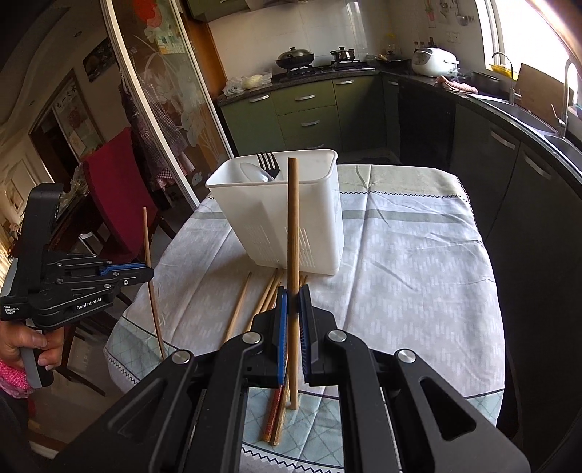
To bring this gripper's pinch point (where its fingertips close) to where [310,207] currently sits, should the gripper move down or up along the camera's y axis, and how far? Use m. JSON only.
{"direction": "up", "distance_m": 0.068}

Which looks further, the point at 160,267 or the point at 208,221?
the point at 208,221

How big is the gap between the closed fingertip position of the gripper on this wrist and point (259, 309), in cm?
17.6

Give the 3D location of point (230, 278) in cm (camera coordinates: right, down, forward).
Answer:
(-9.2, 6.1, 34.5)

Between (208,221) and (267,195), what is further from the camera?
(208,221)

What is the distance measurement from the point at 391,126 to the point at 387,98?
0.783ft

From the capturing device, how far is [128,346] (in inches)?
11.33

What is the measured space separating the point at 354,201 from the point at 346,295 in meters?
0.192

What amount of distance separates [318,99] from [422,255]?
5.192ft

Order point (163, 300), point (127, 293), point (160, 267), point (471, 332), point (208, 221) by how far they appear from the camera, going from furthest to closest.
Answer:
1. point (127, 293)
2. point (208, 221)
3. point (160, 267)
4. point (163, 300)
5. point (471, 332)

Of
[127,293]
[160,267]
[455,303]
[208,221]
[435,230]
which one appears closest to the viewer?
[455,303]

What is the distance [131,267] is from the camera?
19.9 centimetres

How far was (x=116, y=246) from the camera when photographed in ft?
3.355

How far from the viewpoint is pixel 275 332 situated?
0.078 m

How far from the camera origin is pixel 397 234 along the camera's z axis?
1.053ft

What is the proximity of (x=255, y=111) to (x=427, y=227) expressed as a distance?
1601 millimetres

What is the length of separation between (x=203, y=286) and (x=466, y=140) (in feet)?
3.619

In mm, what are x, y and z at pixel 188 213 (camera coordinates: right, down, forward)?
(-920, -243, 1905)

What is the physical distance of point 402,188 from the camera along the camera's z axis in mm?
392

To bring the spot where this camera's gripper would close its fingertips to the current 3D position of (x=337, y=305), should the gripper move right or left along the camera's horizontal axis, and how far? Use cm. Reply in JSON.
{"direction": "right", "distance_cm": 6.0}

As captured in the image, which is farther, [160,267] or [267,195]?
[160,267]

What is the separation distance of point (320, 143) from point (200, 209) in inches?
58.89

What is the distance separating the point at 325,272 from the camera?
302mm

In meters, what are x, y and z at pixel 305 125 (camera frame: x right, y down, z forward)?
(0.132, -0.908, 1.607)

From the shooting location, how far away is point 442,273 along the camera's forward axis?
0.842ft

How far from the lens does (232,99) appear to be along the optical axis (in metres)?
1.413

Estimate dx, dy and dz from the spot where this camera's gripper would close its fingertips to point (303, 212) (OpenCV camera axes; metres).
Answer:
(0.013, -0.064, 0.093)
